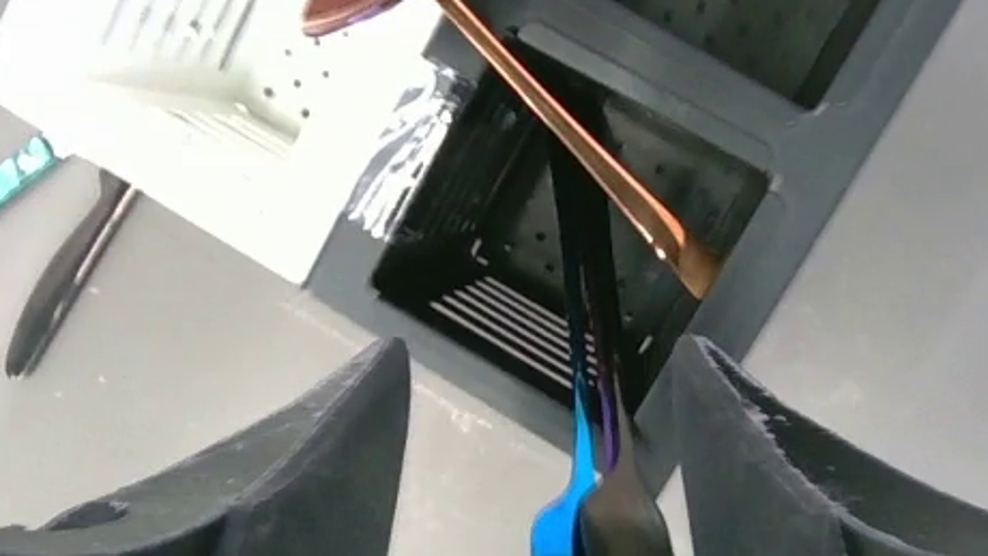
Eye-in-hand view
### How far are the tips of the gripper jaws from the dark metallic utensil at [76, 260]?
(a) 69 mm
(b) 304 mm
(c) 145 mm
b

